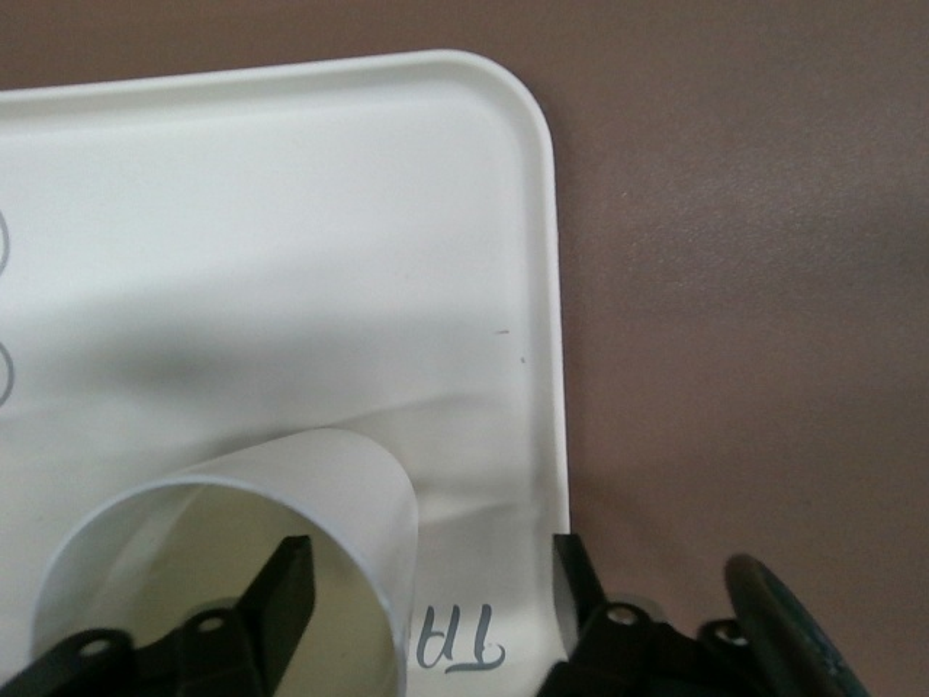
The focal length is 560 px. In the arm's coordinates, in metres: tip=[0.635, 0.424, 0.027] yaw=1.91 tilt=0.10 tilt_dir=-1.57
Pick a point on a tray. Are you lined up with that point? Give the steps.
Tray: at (259, 254)
Going straight down, the gripper lands at: (442, 522)
Gap right in the picture ≈ -0.059 m
Gap up in the picture ≈ 0.090 m
Picture right, in the arm's axes = (cos(yaw), sin(yaw)) = (cos(1.91), sin(1.91)) = (-0.333, 0.943)
Picture up, in the arm's axes = (-sin(yaw), cos(yaw)) = (-0.943, -0.333)
Move = gap right × picture right + gap up × picture up = -0.059 × (-0.333, 0.943) + 0.090 × (-0.943, -0.333) = (-0.065, -0.086) m
Goal = tip + move = (0.635, 0.424) + (-0.065, -0.086) = (0.570, 0.338) m
Length of the move = √((-0.065)² + (-0.086)²) = 0.108 m
Lined up (within 0.02 m)? 0.108 ≥ 0.02, so no
